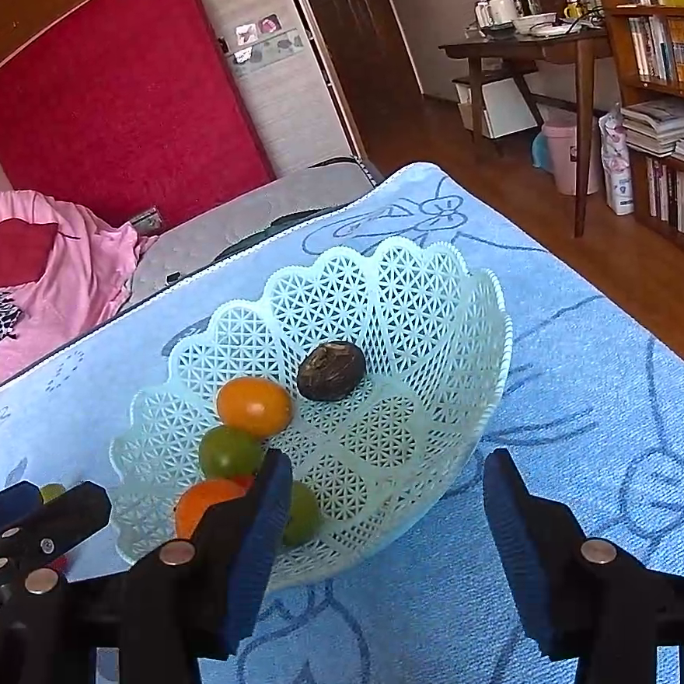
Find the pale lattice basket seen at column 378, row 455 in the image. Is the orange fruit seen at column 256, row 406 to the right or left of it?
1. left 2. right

1. left

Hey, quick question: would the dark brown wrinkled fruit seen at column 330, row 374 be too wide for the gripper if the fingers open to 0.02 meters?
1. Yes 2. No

1. Yes

